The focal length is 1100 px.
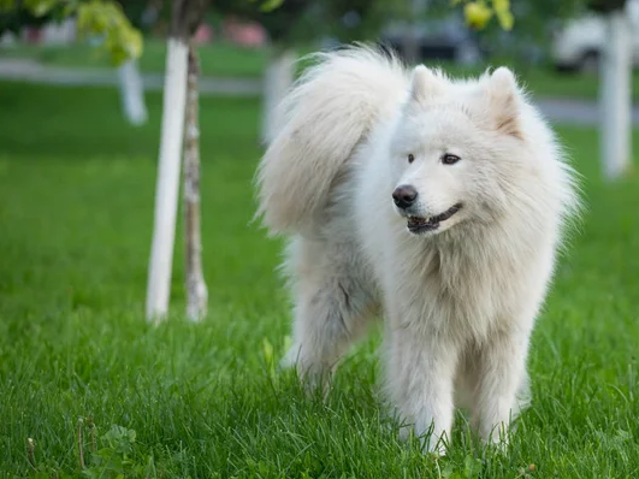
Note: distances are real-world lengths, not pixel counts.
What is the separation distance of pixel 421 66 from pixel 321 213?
3.33ft

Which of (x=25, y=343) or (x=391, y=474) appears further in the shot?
(x=25, y=343)

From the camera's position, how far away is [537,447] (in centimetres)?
389

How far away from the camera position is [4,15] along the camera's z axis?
28.8 feet

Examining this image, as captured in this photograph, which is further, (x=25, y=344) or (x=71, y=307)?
(x=71, y=307)

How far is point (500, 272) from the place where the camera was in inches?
167

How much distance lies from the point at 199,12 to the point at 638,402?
3434 mm

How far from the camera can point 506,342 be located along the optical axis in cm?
441

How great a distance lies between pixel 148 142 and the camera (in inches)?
765

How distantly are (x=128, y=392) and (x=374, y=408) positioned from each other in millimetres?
1021

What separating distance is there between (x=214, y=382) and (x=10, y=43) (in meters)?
40.9

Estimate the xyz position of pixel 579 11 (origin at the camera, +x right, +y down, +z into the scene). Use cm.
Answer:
(348, -305, 1472)

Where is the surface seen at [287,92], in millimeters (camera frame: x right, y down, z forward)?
(-165, -746, 5570)

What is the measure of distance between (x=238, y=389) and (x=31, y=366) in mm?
937

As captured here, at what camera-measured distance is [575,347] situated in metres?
5.70

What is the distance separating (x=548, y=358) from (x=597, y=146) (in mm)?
14737

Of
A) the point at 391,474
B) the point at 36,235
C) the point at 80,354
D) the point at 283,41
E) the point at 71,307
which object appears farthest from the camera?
the point at 283,41

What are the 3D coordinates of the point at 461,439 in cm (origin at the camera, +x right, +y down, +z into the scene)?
(55, 78, 429)

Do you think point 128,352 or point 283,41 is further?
point 283,41

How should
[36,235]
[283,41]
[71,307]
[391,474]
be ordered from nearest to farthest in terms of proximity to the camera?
[391,474]
[71,307]
[36,235]
[283,41]

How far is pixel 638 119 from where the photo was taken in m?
24.3

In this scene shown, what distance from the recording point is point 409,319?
14.2 feet

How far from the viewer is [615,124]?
15.0 m
